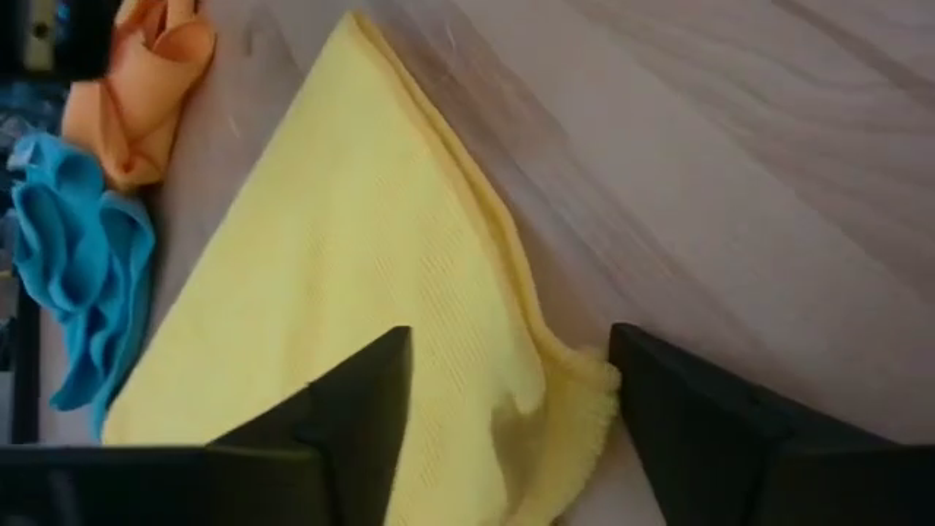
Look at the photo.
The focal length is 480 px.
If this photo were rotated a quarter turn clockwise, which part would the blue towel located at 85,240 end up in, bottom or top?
top
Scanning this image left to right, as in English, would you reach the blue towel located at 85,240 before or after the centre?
before
